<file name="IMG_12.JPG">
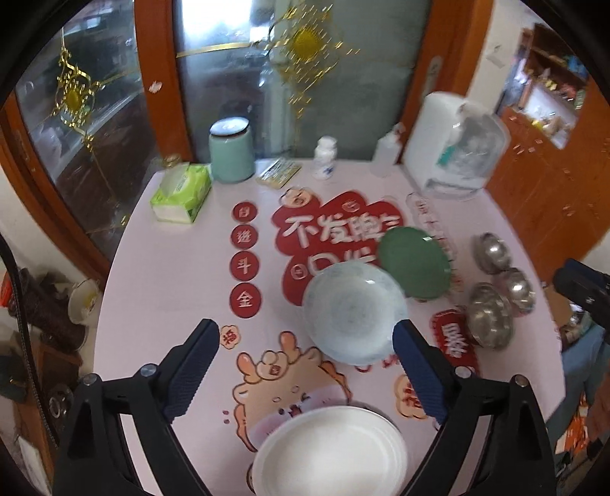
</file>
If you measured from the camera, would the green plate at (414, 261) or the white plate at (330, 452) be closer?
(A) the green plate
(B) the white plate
(B) the white plate
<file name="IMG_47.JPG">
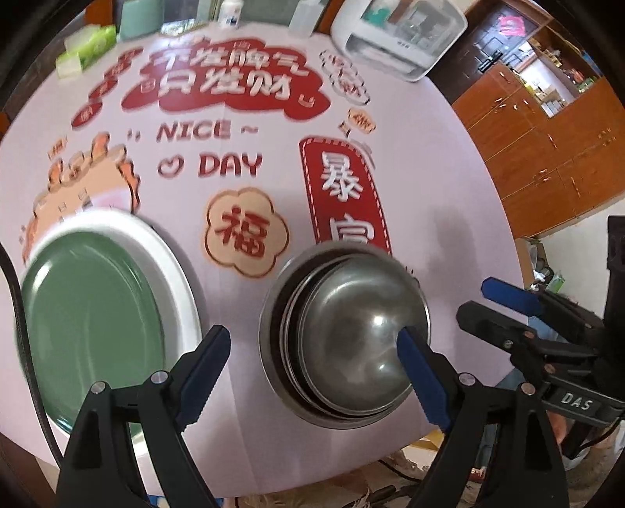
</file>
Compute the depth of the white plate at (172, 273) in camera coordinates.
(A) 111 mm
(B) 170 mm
(B) 170 mm
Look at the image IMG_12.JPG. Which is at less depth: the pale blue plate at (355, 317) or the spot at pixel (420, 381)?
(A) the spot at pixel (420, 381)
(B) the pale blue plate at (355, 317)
(A) the spot at pixel (420, 381)
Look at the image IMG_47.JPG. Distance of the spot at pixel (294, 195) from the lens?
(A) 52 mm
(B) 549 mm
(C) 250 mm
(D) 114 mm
(C) 250 mm
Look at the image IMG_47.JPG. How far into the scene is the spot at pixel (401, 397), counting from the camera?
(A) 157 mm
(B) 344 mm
(A) 157 mm
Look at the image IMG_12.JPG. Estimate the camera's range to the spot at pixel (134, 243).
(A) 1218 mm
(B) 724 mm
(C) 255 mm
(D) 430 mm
(D) 430 mm
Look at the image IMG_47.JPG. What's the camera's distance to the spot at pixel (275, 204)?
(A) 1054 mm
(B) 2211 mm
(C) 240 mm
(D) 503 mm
(C) 240 mm
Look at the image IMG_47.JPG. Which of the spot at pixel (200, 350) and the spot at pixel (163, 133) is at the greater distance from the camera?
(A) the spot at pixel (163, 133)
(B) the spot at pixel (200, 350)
(A) the spot at pixel (163, 133)
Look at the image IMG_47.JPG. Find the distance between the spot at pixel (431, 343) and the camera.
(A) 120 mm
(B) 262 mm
(B) 262 mm
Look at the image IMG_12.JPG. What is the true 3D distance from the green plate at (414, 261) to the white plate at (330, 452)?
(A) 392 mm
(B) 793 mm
(A) 392 mm
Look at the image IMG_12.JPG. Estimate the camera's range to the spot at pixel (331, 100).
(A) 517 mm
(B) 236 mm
(A) 517 mm
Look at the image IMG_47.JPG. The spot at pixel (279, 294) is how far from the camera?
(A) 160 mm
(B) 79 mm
(A) 160 mm
